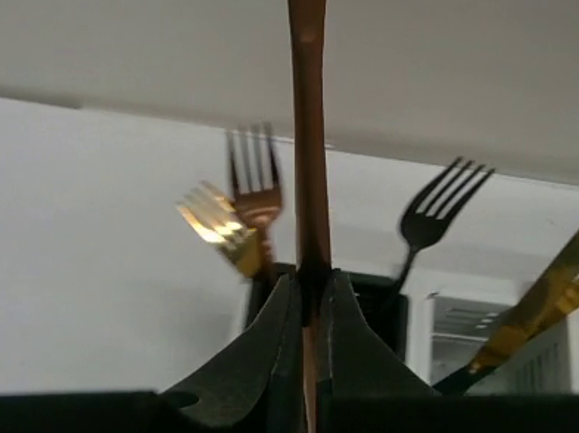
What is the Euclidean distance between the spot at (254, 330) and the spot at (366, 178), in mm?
400 millimetres

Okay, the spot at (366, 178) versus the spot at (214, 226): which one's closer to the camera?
The spot at (214, 226)

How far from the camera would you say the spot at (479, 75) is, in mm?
410 millimetres

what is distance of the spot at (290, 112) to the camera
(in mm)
488 millimetres

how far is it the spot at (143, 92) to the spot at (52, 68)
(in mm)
74 millimetres

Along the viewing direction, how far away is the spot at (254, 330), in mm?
104 millimetres

